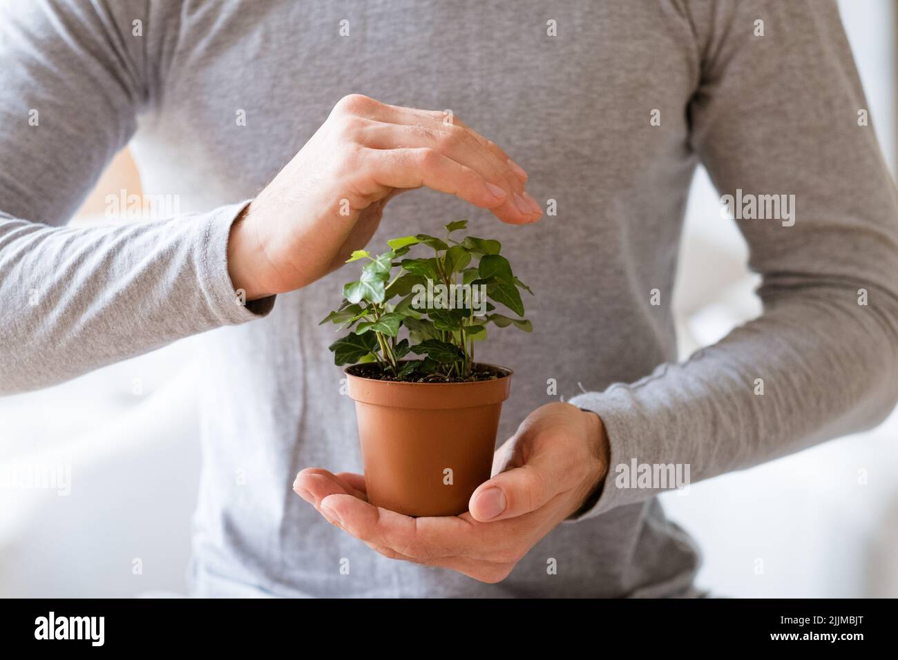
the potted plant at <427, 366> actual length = 6.3 inches.
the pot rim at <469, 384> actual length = 3.7 inches.
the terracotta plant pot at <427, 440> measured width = 3.4 inches.
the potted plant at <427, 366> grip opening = 3.8 inches.
